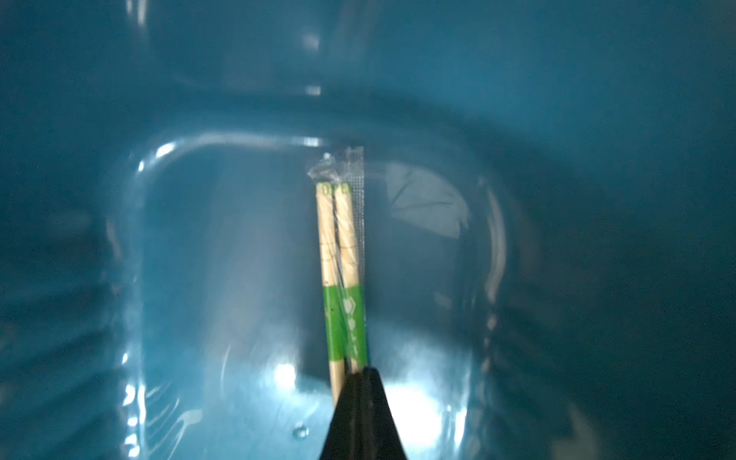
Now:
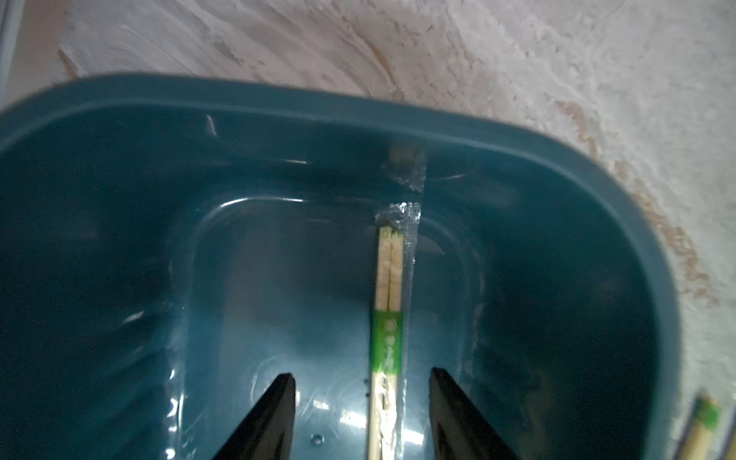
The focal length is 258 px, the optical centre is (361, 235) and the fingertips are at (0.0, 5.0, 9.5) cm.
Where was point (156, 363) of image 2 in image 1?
[102, 350]
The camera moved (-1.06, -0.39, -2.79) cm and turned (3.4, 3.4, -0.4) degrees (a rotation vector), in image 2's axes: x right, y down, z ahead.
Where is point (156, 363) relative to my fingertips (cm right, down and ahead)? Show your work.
Same point in image 1: (102, 350)
Lens distortion: small
Without the rotation = (102, 350) rotated by (-3.4, -3.4, 0.4) degrees = (60, 375)
Shift in x = 60 - 156 = -96 px
Pixels from centre = 60 - 361 = -301 px
Depth = (focal length * move right - pixels from centre * move ahead) / shift = (258 * (-1.06) - (-301) * (-2.79)) / (-96) = (-273.48 - 839.79) / (-96) = -1113.27 / (-96) = 11.6 cm
Right of the camera: about -9.2 cm
Down from the camera: about 5.4 cm
Offset = (right, down, depth) - fingertips = (-9.2, 5.4, 11.6) - (0.0, 5.0, 9.5) = (-9.2, 0.4, 2.1) cm
Between the fingers? no
